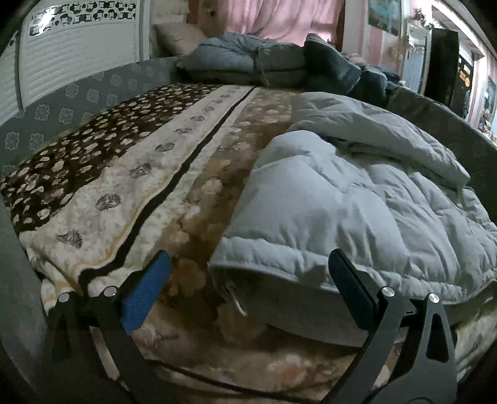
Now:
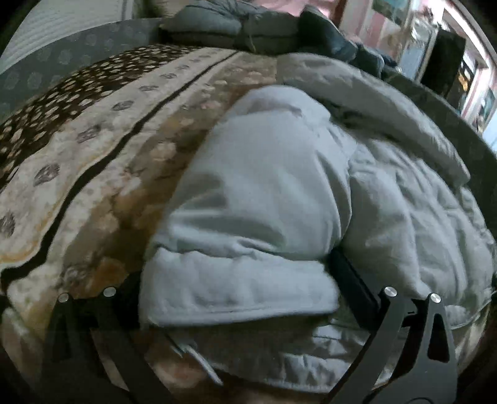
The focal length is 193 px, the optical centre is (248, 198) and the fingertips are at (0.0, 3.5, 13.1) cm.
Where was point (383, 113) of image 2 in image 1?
[380, 140]
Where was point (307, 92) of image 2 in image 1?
[316, 133]
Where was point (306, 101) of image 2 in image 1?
[315, 143]
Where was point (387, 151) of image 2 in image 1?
[384, 172]
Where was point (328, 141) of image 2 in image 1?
[332, 173]
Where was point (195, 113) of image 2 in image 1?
[230, 155]
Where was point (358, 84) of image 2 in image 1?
[358, 119]
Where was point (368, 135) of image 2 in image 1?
[370, 161]
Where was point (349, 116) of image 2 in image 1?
[354, 145]
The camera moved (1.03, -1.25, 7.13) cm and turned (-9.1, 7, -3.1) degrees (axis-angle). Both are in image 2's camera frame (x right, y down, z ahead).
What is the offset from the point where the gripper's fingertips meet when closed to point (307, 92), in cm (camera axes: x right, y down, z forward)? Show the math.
In image 1: (316, 133)
Lens distortion: too large to triangulate
Estimated depth: about 22.0 cm
Right of the camera: about 7.8 cm
Down from the camera: about -14.2 cm
From the fingertips = (right, down, depth) - fingertips = (7.8, -14.2, 22.0) - (0.0, 3.5, 13.1) = (7.8, -17.7, 8.9) cm
Would the fingertips close on that exact spot? no
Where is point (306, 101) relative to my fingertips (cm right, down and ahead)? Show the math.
In image 1: (315, 143)
Lens distortion: too large to triangulate
Estimated depth: about 17.3 cm
Right of the camera: about 5.9 cm
Down from the camera: about -9.9 cm
From the fingertips = (right, down, depth) - fingertips = (5.9, -9.9, 17.3) - (0.0, 3.5, 13.1) = (5.9, -13.4, 4.2) cm
Would the fingertips close on that exact spot? no
